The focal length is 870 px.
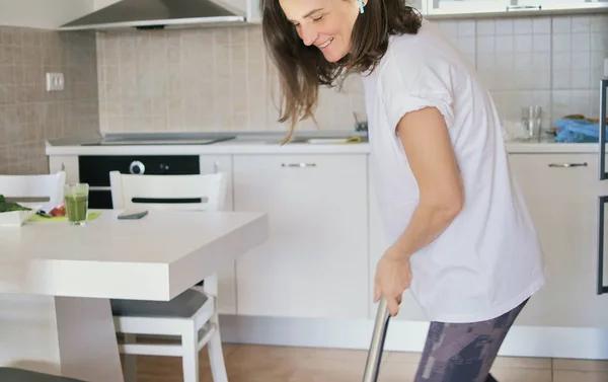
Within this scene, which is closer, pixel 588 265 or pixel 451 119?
pixel 451 119

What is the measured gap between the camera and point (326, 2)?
1.57 metres

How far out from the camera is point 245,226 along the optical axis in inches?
94.0

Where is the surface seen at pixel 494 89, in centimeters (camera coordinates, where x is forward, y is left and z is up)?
(396, -86, 46)

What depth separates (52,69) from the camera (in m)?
3.94

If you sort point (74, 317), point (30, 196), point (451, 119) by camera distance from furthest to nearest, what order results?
point (30, 196)
point (74, 317)
point (451, 119)

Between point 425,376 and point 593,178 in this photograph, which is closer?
point 425,376

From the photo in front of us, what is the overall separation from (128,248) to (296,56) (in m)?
0.67

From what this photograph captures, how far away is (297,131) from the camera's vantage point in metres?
4.19

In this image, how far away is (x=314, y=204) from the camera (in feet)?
12.0

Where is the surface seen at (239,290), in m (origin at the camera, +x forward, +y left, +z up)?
(3.79, 0.28, -0.43)

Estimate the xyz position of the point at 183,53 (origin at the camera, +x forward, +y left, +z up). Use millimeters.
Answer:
(4301, 592, 679)

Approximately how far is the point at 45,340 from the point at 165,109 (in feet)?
7.53

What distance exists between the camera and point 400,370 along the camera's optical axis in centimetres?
348

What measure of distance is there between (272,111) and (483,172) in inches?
108

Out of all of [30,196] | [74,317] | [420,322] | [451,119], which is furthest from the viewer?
[420,322]

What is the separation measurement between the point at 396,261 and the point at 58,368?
1.09 metres

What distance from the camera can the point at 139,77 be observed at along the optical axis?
4.37 meters

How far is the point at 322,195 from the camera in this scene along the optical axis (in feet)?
12.0

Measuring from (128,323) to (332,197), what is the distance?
4.31ft

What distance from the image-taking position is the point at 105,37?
4.38 m

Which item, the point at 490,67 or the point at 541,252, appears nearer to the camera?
the point at 541,252

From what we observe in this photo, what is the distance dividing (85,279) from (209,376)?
153 cm
